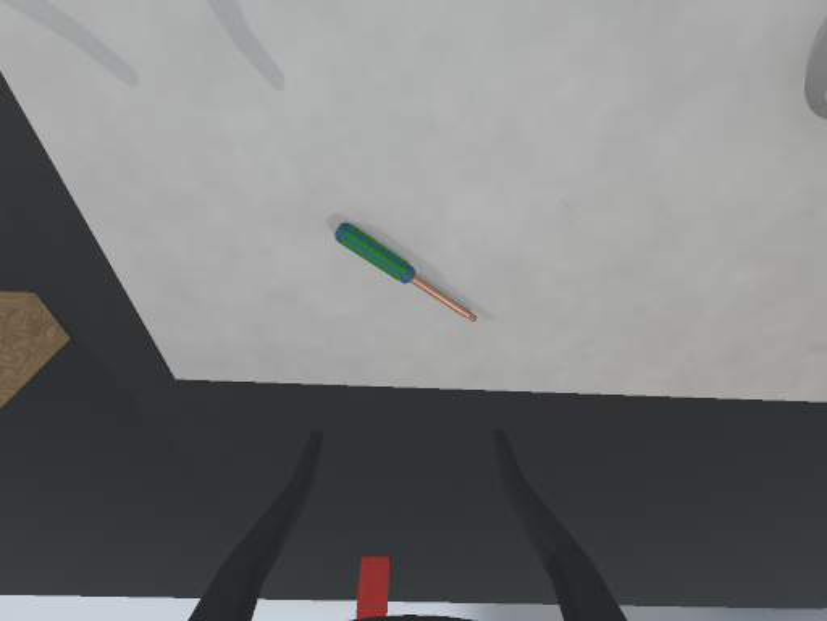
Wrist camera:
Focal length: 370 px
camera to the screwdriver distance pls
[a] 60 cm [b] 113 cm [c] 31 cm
[c] 31 cm
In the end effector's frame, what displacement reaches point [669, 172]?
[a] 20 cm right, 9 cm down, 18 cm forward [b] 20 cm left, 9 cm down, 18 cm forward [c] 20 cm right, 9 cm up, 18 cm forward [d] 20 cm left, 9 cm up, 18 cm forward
[c] 20 cm right, 9 cm up, 18 cm forward
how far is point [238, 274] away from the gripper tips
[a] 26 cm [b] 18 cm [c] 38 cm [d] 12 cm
[a] 26 cm
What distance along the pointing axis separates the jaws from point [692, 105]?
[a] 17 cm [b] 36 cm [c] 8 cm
[a] 17 cm
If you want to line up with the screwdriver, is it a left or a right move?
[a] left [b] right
[a] left
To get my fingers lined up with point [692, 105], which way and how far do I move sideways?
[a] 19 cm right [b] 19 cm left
[a] 19 cm right
